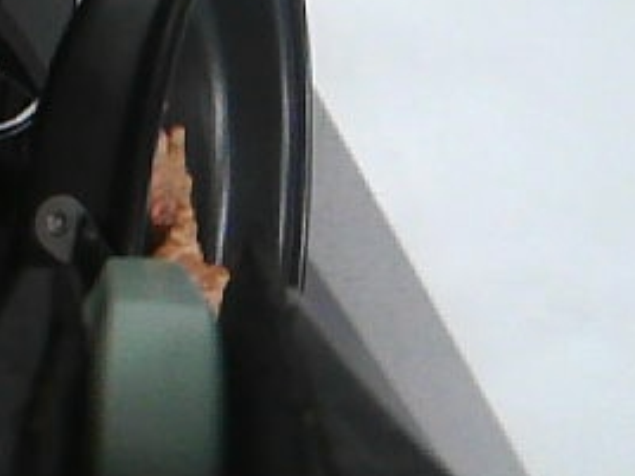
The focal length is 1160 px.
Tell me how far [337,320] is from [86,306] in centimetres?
51.7

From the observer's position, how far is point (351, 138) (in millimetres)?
673

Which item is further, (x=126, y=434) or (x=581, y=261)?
(x=581, y=261)

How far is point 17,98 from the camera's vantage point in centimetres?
29.6

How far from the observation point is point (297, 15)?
1.113 feet

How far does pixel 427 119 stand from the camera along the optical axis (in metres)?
0.649

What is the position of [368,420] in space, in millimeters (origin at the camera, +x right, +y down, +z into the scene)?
(4, 14, 94)

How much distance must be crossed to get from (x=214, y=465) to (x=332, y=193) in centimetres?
54.0

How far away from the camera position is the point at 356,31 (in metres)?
0.590

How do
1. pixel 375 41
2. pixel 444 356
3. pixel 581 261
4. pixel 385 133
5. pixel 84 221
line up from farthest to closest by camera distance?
1. pixel 444 356
2. pixel 581 261
3. pixel 385 133
4. pixel 375 41
5. pixel 84 221

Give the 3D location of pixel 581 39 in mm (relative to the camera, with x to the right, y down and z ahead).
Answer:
(127, -97, 577)

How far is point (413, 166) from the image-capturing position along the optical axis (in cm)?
69.2

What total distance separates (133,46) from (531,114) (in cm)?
44.5

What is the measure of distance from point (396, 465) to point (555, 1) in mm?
497

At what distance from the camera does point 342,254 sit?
64.8 cm

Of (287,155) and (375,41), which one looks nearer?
(287,155)

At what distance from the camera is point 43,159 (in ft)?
0.683
